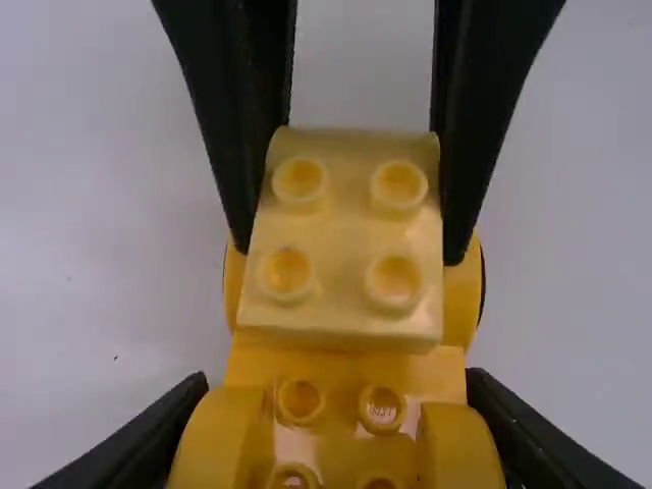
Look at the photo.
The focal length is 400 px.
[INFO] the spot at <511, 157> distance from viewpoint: 14.1 centimeters
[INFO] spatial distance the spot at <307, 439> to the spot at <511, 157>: 11.7 centimeters
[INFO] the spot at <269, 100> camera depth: 8.3 centimeters
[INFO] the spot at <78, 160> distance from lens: 14.3 centimeters
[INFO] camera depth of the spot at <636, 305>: 11.3 centimeters
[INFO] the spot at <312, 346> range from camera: 7.7 centimeters
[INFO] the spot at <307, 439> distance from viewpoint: 7.5 centimeters
